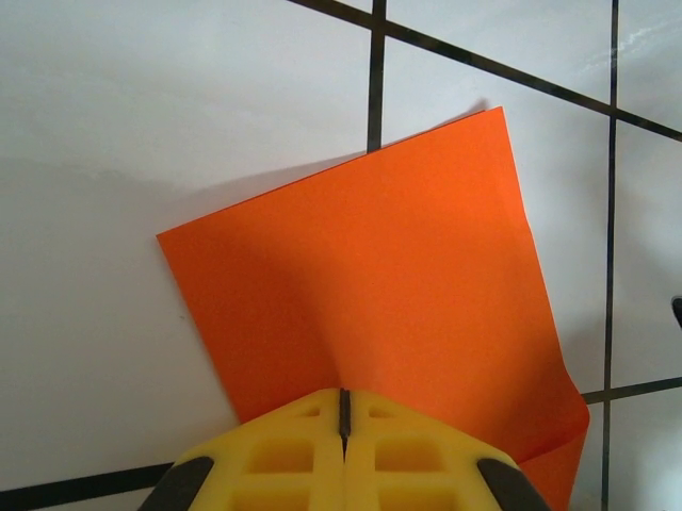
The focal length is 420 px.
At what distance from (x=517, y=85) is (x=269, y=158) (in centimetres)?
8.3

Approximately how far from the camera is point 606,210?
0.480 feet

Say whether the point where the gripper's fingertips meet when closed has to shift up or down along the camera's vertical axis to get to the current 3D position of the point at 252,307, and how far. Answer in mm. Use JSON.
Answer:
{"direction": "up", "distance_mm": 24}

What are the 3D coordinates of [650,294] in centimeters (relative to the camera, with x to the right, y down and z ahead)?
(11.9, 1.4, 15.9)

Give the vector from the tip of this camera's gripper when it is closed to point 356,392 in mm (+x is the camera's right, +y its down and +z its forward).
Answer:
(2, -6, -4)

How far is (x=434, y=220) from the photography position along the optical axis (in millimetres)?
108

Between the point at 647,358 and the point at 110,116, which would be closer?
the point at 110,116

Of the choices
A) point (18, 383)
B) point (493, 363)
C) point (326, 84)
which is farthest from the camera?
point (493, 363)

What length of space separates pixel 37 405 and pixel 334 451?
1.97 inches

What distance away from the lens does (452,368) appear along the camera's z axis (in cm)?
11.1

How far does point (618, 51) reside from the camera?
150mm

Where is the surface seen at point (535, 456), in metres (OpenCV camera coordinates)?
(0.060, 0.060, 0.127)

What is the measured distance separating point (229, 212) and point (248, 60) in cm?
3.2

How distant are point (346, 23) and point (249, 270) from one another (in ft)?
0.204

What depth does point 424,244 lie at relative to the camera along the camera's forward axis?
0.351ft

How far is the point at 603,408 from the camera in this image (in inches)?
5.70

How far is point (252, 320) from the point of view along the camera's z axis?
0.281 feet

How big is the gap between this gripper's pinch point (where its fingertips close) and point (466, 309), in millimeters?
43

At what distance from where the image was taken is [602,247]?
5.71 inches

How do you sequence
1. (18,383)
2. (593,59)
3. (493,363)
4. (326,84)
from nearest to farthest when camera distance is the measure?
1. (18,383)
2. (326,84)
3. (493,363)
4. (593,59)

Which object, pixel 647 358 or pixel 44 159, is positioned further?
pixel 647 358

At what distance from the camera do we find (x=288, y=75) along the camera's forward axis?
91mm

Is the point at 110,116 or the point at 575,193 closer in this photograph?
the point at 110,116

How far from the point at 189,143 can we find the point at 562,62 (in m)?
0.122

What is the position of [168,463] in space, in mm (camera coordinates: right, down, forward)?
(-32, 39, 79)

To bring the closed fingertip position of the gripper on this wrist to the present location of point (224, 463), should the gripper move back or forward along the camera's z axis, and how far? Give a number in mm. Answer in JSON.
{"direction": "back", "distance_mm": 31}

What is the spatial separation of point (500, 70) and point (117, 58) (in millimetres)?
100
